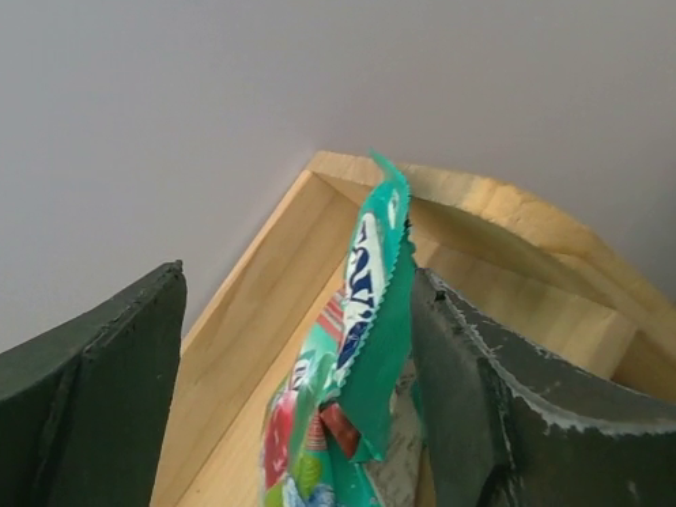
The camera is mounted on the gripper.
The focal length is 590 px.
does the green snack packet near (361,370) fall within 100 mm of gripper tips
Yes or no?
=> Yes.
